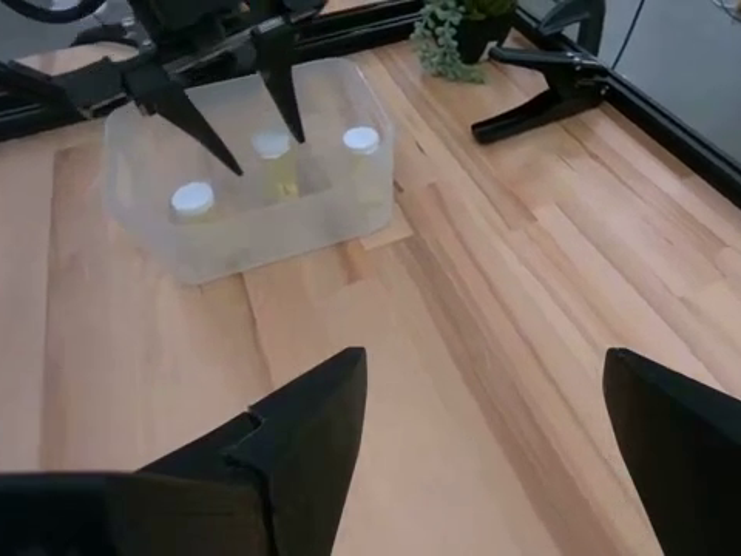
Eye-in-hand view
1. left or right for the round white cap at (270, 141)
left
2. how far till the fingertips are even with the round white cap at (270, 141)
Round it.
~29 centimetres
